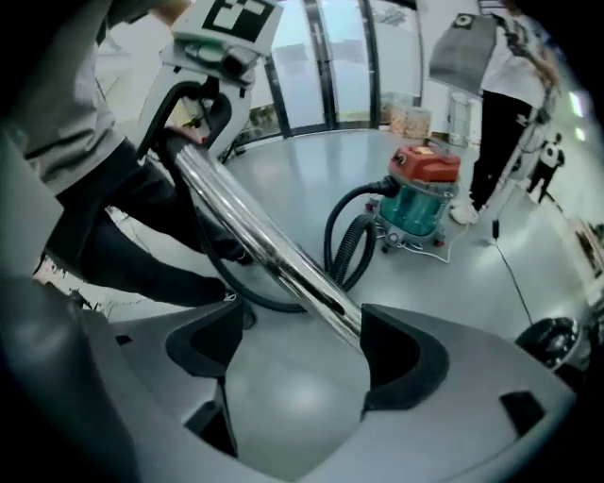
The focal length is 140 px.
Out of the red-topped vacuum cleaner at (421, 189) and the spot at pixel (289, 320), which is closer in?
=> The closer one is the red-topped vacuum cleaner at (421, 189).
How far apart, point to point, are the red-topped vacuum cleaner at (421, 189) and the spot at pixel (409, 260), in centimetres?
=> They're about 35.9 centimetres apart.
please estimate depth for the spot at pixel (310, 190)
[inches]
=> 42.8 inches.
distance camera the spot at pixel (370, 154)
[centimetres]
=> The spot at pixel (370, 154) sits about 139.6 centimetres away.
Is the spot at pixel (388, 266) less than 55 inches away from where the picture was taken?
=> yep
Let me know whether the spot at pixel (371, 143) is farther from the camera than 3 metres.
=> nope
